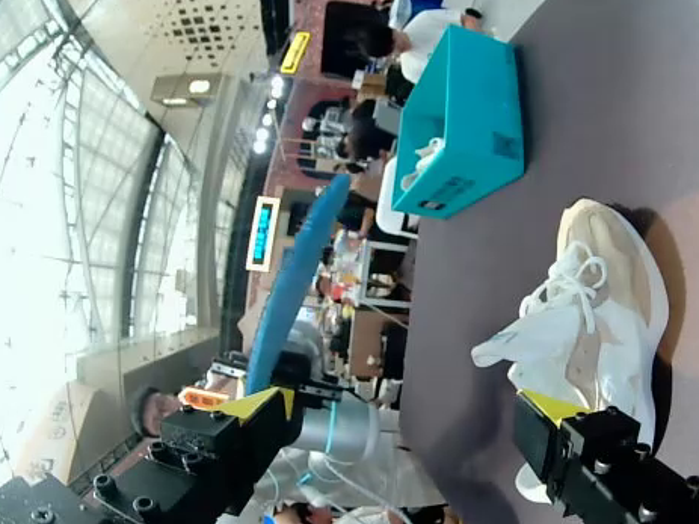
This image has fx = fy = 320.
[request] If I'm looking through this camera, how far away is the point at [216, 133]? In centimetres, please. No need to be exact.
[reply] 588 centimetres
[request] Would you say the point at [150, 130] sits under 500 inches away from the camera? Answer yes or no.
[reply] yes
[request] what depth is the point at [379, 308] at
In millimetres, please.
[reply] 2818 millimetres
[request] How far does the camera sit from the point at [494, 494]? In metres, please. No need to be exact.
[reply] 0.36 metres
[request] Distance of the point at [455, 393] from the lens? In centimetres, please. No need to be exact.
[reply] 58 centimetres
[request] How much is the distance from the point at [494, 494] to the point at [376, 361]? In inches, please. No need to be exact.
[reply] 96 inches
